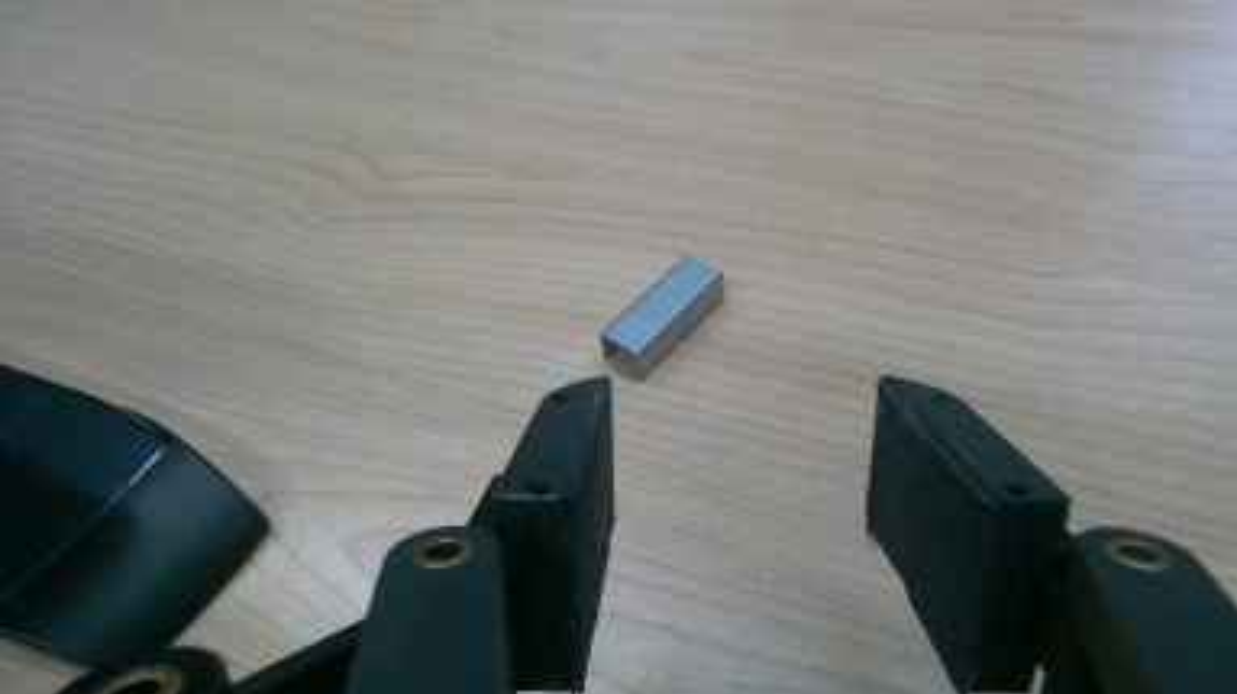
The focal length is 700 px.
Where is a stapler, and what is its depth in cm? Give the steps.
Location: (95, 524)
Edge pixels: (55, 652), (145, 420)
Apparent span = √((145 − 55)² + (652 − 420)²) = 249 px
Physical span ≈ 5.0 cm
Distance from the camera = focal length × physical span / apparent span = 700 × 5.0 / 249 = 14.1 cm
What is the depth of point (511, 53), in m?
0.295
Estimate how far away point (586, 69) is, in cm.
27.9
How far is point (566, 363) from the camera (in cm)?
18.0
